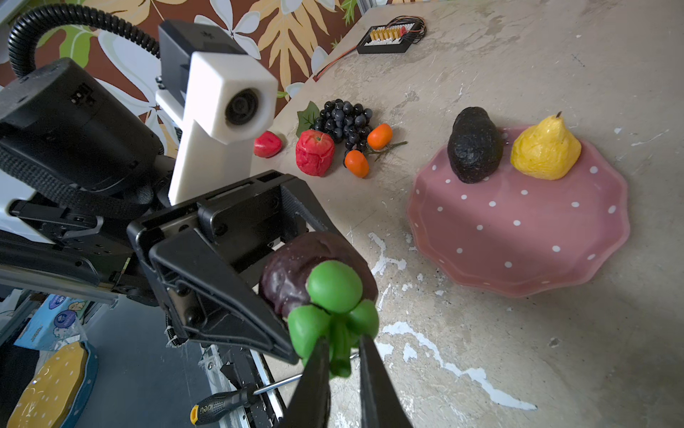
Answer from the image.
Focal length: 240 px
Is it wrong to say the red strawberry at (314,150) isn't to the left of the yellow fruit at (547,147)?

yes

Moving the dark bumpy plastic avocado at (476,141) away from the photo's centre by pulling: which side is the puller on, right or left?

right

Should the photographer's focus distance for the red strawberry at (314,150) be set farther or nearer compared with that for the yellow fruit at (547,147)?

farther

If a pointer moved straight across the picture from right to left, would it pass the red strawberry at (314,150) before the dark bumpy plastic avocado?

no

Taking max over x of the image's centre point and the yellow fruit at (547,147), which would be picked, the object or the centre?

the object

